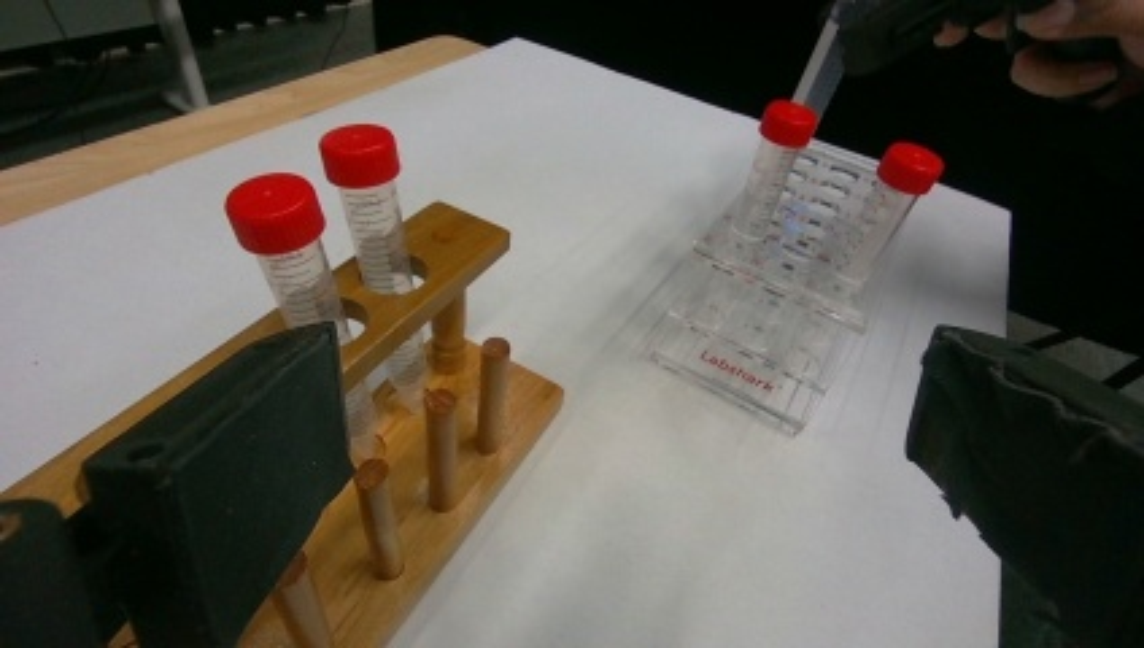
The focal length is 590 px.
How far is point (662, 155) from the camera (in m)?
0.47
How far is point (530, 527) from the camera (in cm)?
22.8
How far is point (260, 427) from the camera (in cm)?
6.7
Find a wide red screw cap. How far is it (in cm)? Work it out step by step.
Location: (910, 168)
Edges: (883, 154), (934, 180)
Apparent size = √((934 − 883)² + (180 − 154)²) = 57 px
Actual size ≈ 2.0 cm
Depth = focal length × actual size ÷ apparent size = 590 × 2.0 ÷ 57 = 20.7 cm
